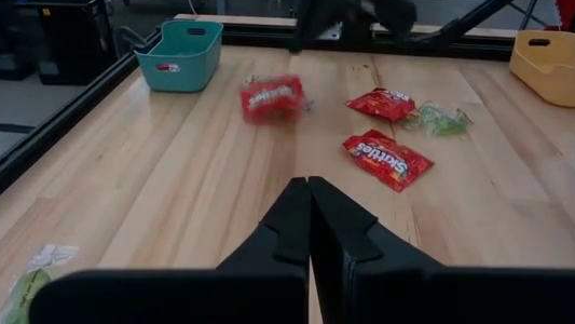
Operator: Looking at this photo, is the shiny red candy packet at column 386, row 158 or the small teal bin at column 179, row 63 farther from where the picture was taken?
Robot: That's the small teal bin.
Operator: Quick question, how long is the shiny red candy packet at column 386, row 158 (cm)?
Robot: It's 8.2 centimeters long.
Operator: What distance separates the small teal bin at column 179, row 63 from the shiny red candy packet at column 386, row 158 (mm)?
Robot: Estimated: 287 millimeters.
